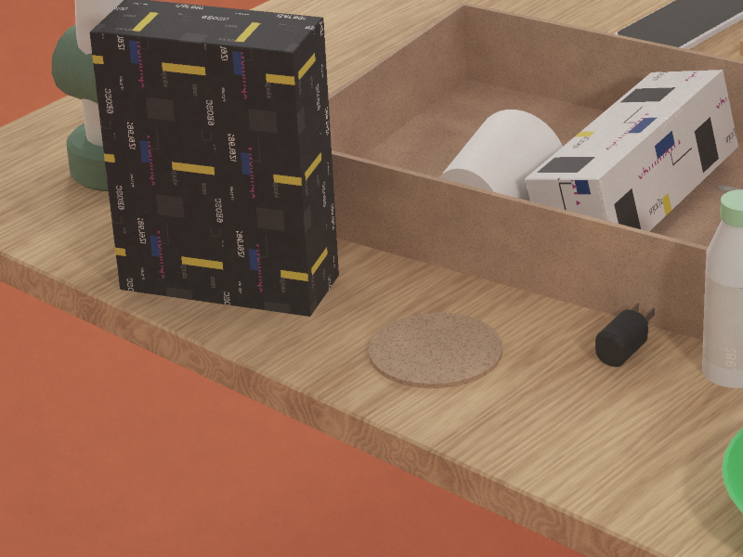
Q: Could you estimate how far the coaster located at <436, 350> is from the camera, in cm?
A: About 159 cm from the camera.
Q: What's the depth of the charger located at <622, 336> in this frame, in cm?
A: Roughly 156 cm from the viewpoint.
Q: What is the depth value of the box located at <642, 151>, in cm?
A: Its depth is about 169 cm.
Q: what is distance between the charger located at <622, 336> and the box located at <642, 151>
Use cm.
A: That's roughly 19 cm.
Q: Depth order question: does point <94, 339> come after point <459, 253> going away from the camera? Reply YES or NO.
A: YES
